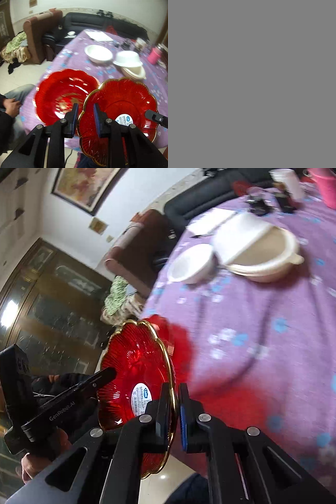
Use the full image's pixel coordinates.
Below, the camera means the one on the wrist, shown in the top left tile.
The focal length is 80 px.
(1) How far away does the white oval sticker at 125,119 sit from the point where this was shot?
Solution: I'd say 5.0 inches.
(2) State how much farther from the camera pixel 74,88 is than pixel 131,80.
Solution: Something like 5.2 inches.
(3) Range to pixel 86,33?
Solution: 21.9 inches.
(4) Give me the depth of pixel 108,56.
Solution: 13.4 inches, roughly.
(5) Along the viewing direction, how far away is pixel 129,65?
Solution: It's about 11.4 inches away.
